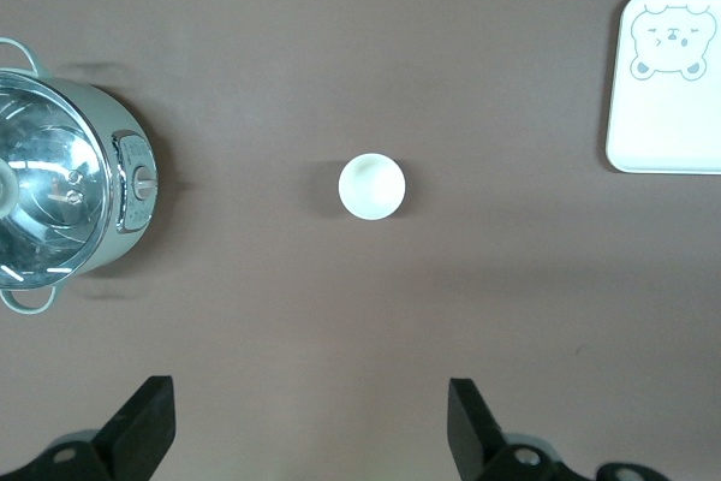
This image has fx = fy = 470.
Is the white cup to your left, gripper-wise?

No.

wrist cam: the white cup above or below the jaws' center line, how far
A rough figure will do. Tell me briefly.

Just 8 cm up.

